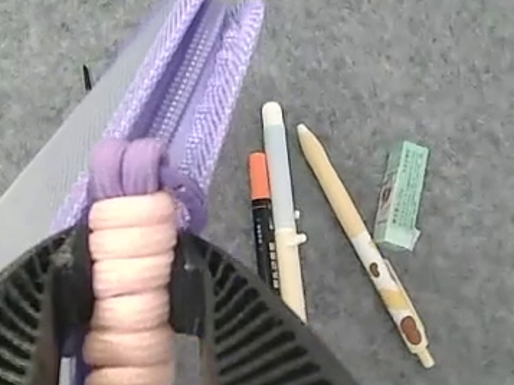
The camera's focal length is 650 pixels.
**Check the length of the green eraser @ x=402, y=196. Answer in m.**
0.060

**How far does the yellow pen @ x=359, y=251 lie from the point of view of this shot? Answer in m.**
0.348

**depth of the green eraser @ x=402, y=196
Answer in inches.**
13.7

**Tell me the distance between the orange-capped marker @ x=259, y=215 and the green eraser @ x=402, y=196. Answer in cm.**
7.8

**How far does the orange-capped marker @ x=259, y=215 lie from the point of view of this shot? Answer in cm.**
34.1

